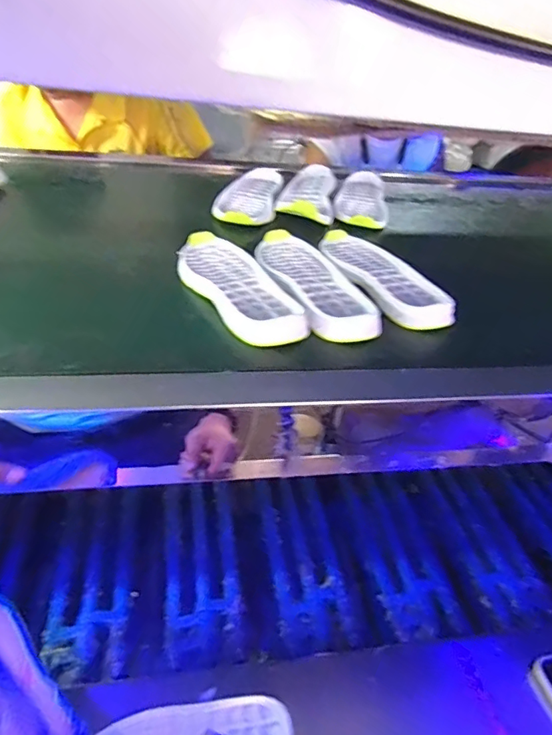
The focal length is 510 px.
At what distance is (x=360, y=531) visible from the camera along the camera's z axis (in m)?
0.87

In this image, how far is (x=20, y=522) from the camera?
747 millimetres

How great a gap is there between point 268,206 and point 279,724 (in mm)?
675

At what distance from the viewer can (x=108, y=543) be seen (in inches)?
28.71

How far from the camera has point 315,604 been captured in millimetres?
679

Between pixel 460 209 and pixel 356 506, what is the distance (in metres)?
0.57

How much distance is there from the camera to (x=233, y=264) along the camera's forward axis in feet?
1.98

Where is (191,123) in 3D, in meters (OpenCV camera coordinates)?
(-0.230, -0.661, 1.395)

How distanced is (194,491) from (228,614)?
0.21 m

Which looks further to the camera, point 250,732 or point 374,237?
point 374,237

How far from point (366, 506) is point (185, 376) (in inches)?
21.80

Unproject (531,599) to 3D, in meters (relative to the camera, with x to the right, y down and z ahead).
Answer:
(0.361, 0.329, 0.727)

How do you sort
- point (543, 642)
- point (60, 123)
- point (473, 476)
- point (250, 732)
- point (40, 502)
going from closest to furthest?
point (250, 732)
point (543, 642)
point (40, 502)
point (473, 476)
point (60, 123)

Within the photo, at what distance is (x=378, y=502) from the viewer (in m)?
0.86

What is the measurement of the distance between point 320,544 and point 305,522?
0.141 ft

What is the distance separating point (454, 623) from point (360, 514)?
23.4 cm

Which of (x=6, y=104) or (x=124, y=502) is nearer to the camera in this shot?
(x=124, y=502)

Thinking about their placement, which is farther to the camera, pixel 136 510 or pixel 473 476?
pixel 473 476

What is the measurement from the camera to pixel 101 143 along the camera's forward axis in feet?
4.58

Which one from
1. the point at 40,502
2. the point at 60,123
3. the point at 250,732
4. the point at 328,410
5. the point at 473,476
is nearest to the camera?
the point at 250,732

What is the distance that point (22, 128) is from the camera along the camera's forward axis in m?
1.41

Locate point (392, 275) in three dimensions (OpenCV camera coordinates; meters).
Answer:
(0.139, -0.110, 0.616)

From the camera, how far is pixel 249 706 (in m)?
0.53
